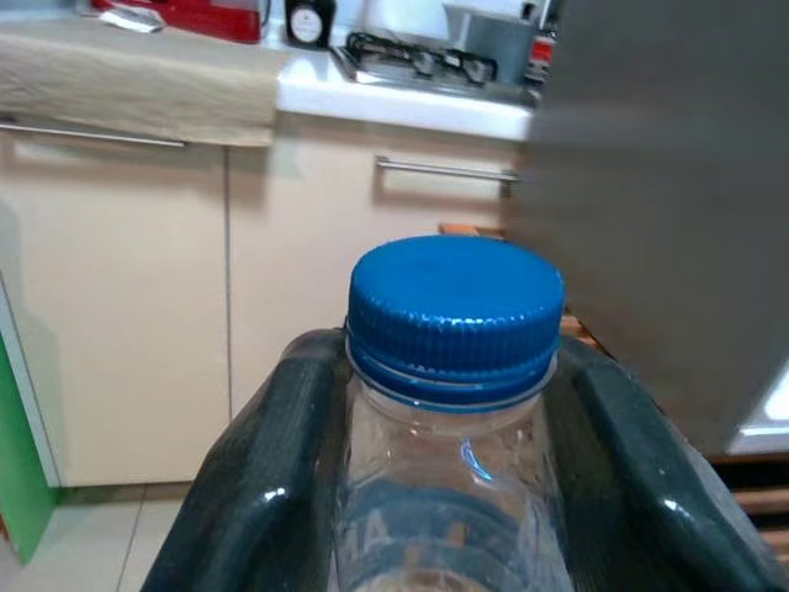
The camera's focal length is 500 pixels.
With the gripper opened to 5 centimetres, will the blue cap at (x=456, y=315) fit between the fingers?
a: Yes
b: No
a
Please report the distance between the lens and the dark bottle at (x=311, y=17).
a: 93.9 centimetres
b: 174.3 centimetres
a
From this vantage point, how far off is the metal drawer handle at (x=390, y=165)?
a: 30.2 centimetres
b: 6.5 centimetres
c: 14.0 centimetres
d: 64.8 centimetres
d
